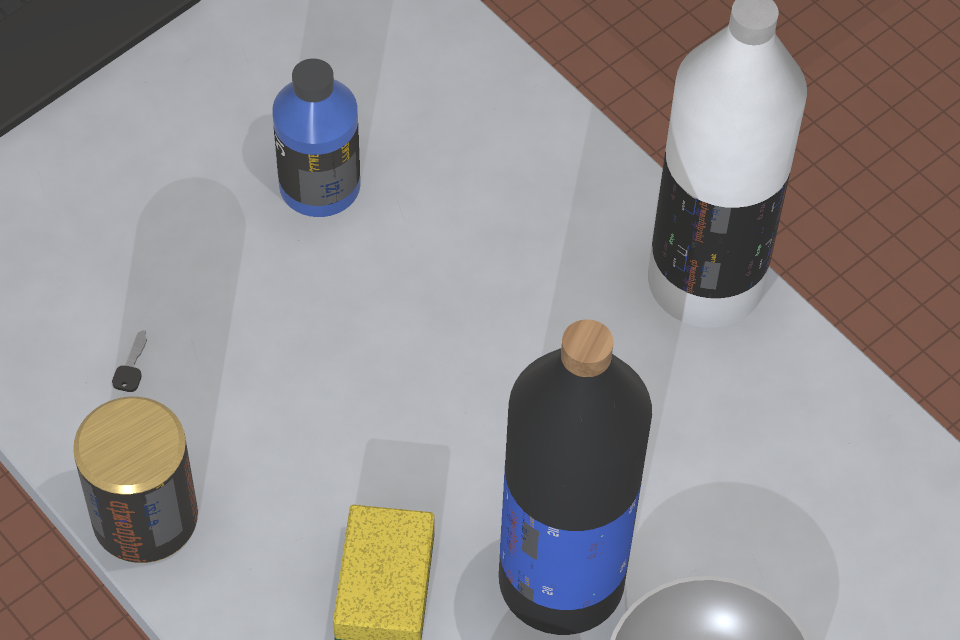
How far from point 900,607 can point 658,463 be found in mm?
197

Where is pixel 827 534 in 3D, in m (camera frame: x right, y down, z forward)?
(0.244, 0.151, 1.662)

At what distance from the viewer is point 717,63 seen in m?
1.540

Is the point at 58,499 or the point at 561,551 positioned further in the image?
the point at 58,499

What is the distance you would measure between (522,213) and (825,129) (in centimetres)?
114.4

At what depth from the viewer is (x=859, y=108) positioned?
113.67 inches

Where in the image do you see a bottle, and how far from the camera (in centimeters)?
(726, 170), 158.6 centimeters

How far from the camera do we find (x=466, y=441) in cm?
169.6

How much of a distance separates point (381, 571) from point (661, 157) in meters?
1.324

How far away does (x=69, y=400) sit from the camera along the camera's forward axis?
1.708m

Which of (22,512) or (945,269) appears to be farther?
(945,269)

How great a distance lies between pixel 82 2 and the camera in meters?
1.890

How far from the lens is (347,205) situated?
5.908 ft

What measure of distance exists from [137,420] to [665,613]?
37.8cm

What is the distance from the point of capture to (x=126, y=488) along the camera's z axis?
1548mm

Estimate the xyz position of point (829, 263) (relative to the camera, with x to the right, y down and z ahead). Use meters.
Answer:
(0.409, -0.066, 2.765)

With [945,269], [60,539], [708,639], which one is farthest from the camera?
[945,269]

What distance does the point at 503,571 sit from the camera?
5.254 feet
